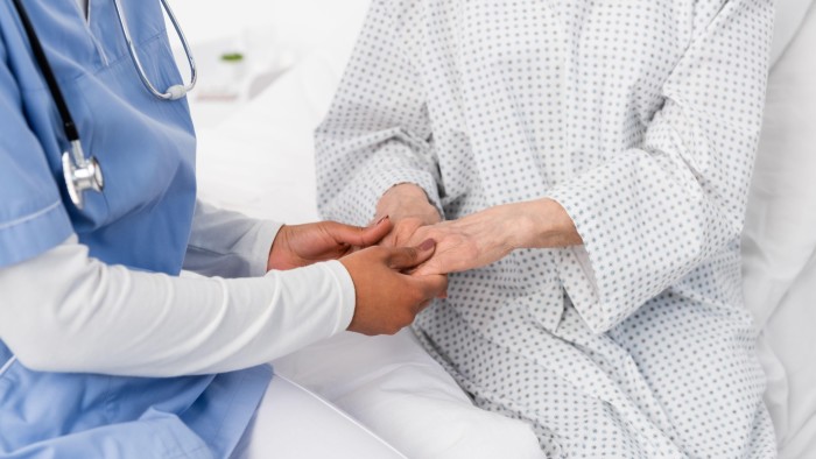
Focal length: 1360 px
[request] Guess how far the point at x=19, y=231 is from the lens.
[reply] 1.50 m
[request] Can you estimate how far the point at x=170, y=207 is from the stethoscope chest piece at x=81, y=175?
[reply] 0.30 m
[request] Nearer to camera: the stethoscope chest piece, or the point at x=654, y=368?
[reply] The stethoscope chest piece
[request] Calculate the distance from the point at x=654, y=368 to the point at x=181, y=198.
[reply] 0.76 m
